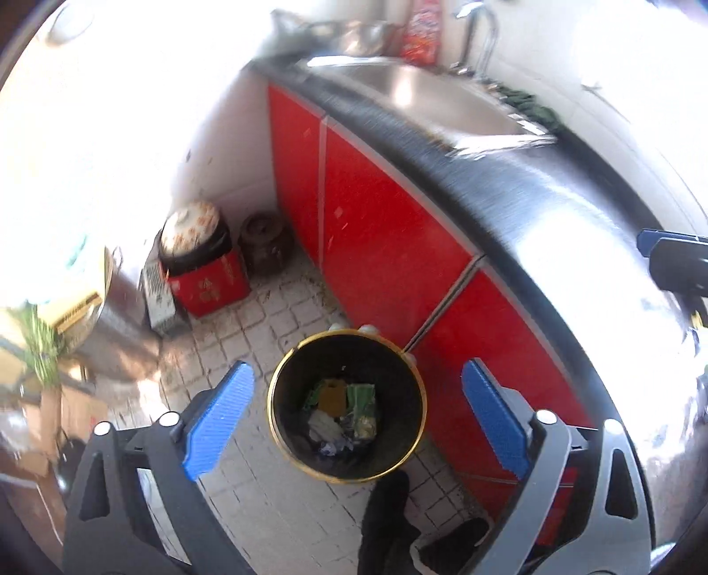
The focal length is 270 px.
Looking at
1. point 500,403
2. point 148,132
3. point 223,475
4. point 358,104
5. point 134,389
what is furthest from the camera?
point 134,389

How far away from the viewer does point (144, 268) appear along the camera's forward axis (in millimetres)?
857

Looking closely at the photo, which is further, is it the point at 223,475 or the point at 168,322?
the point at 168,322

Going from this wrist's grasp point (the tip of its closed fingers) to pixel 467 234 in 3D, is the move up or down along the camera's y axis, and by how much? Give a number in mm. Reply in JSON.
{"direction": "up", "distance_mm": 86}

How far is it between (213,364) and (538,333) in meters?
0.97

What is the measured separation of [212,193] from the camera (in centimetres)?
85.5

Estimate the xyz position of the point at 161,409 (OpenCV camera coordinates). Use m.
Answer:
(-0.713, 0.453, 0.733)

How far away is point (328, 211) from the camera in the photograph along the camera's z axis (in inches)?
24.94

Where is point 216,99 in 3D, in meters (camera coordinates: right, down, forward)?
(-0.416, -0.559, 0.590)

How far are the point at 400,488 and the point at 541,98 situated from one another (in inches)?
45.16

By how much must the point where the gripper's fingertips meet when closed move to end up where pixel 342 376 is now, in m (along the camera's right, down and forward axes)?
(-0.030, 0.173, 0.473)

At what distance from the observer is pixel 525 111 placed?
43.0cm

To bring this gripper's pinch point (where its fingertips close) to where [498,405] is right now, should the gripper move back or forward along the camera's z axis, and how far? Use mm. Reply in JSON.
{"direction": "back", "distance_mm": 53}

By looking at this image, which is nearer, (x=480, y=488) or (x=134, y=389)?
(x=480, y=488)

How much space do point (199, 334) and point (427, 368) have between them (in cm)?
83.8

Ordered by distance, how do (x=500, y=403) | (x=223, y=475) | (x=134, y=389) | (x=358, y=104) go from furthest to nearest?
(x=134, y=389)
(x=223, y=475)
(x=358, y=104)
(x=500, y=403)

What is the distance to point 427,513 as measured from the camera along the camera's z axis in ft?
2.12

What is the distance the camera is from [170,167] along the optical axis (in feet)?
2.20

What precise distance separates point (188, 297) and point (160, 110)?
2.052 feet

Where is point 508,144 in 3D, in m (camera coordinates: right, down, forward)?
(0.235, -0.218, 0.328)

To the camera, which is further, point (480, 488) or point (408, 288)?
point (480, 488)

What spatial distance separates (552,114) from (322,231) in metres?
0.69

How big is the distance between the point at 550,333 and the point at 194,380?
1.03 metres

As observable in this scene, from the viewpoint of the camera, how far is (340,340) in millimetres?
459

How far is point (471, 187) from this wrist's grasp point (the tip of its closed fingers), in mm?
220

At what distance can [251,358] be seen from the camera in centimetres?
89.6

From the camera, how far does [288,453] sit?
12.93 inches
